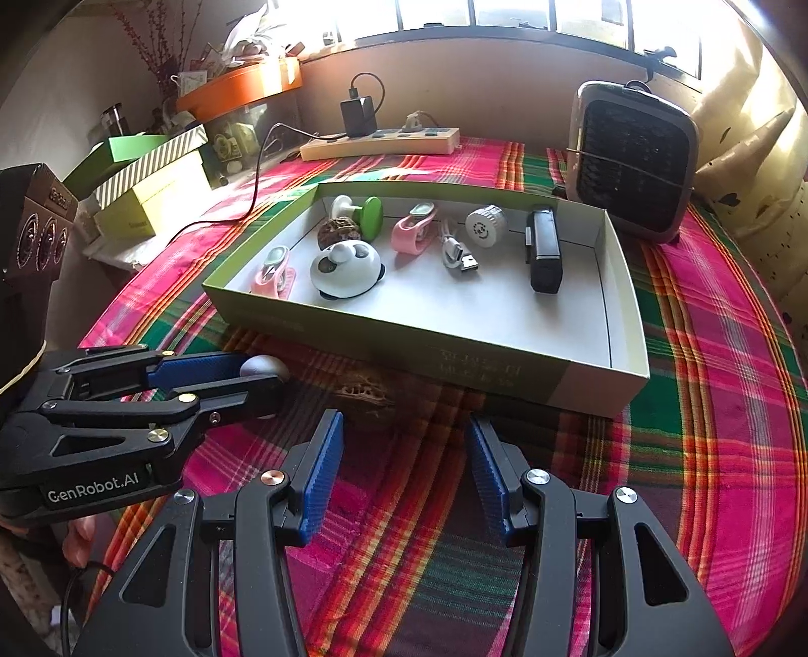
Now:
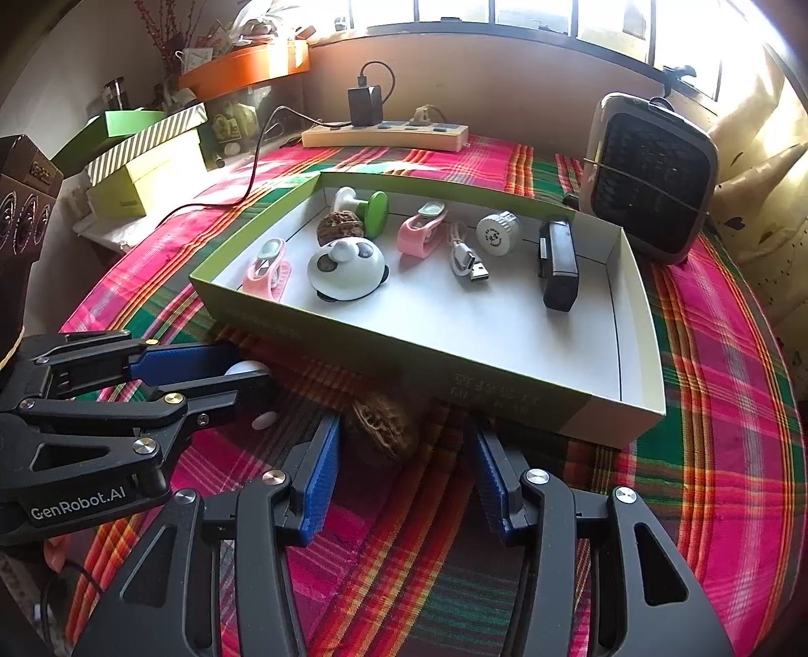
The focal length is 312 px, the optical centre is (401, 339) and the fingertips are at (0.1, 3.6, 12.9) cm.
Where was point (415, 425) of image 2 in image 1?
[411, 405]
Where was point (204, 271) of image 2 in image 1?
[215, 279]
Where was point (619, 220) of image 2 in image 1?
[604, 204]
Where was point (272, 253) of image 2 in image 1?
[277, 260]
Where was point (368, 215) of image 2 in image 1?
[363, 219]
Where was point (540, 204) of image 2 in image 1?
[526, 196]
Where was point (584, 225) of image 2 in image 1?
[568, 211]
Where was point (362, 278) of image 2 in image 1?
[360, 276]
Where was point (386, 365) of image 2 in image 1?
[383, 350]
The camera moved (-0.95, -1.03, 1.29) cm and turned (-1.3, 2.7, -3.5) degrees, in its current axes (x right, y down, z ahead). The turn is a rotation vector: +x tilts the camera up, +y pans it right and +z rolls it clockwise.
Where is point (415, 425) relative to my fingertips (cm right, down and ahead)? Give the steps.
Same point in image 1: (411, 405)
Lens distortion: too large to triangulate
Depth ≈ 11.6 cm
Right of the camera = (x - centre x) * depth / focal length = (415 - 401) * 11.6 / 312 = 0.5 cm
Down from the camera = (y - centre y) * depth / focal length = (425 - 339) * 11.6 / 312 = 3.2 cm
Offset = (right, down, depth) - fingertips = (0.5, 3.2, 11.6) - (0.1, 3.6, 12.9) = (0.4, -0.4, -1.3) cm
Between the fingers? yes
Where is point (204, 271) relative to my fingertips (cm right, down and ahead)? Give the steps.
Same point in image 1: (215, 279)
Lens distortion: too large to triangulate
Depth ≈ 15.2 cm
Right of the camera ≈ -11.5 cm
Down from the camera ≈ -3.9 cm
Offset = (right, down, depth) - fingertips = (-11.5, -3.9, 15.2) - (0.1, 3.6, 12.9) = (-11.6, -7.5, 2.3) cm
Between the fingers? no
